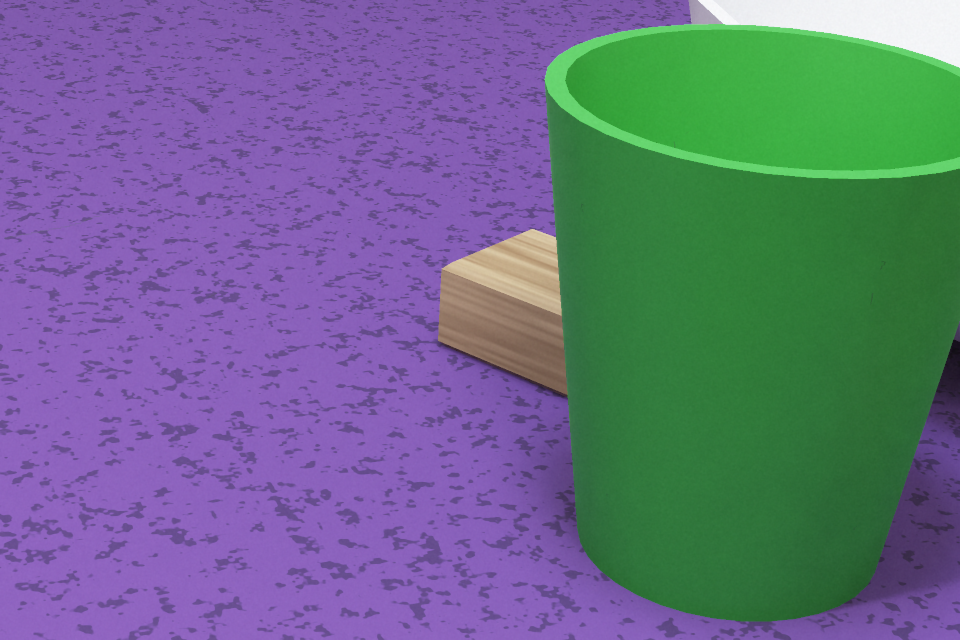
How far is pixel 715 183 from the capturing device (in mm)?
256

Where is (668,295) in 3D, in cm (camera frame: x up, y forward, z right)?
(0.3, 26.8, 2.6)

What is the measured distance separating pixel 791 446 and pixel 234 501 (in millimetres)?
95

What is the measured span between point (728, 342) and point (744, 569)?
0.131 ft

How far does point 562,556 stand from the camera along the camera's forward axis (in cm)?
30.8

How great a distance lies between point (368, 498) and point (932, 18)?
0.22 meters

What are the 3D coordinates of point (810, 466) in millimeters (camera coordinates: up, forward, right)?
(-21, 279, 47)

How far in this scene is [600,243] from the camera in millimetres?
274

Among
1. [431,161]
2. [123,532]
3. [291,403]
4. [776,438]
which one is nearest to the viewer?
[776,438]

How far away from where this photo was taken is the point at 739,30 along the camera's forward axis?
0.31 m

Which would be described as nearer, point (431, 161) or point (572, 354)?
point (572, 354)

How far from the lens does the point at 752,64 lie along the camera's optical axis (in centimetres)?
31.4

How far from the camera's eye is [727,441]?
277mm

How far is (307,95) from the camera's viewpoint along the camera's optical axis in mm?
505

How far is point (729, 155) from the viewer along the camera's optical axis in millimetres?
318

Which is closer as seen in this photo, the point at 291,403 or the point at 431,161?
the point at 291,403

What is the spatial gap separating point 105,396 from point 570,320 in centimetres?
10.0

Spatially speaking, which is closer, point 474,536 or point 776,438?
point 776,438

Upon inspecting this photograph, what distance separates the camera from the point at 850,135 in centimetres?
31.3

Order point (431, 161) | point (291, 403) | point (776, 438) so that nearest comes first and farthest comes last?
point (776, 438) → point (291, 403) → point (431, 161)

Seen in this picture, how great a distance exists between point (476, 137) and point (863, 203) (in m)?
0.23

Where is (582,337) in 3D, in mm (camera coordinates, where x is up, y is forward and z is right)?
(-3, 287, 15)
